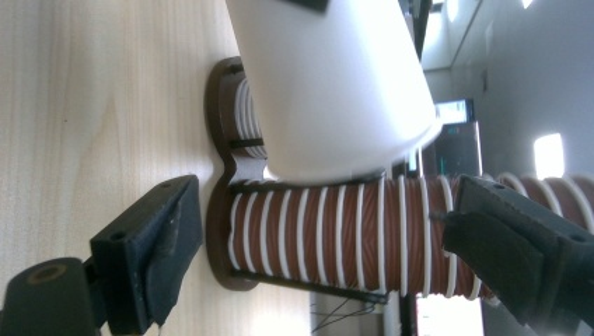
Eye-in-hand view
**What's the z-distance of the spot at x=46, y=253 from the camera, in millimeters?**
133 millimeters.

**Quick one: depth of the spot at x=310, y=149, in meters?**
0.112 meters.

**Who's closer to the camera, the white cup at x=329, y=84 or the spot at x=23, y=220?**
The white cup at x=329, y=84.

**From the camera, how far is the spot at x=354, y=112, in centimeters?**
10.4 centimeters.

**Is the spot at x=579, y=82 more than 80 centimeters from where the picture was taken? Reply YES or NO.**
YES.

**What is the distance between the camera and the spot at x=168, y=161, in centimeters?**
20.9 centimeters.

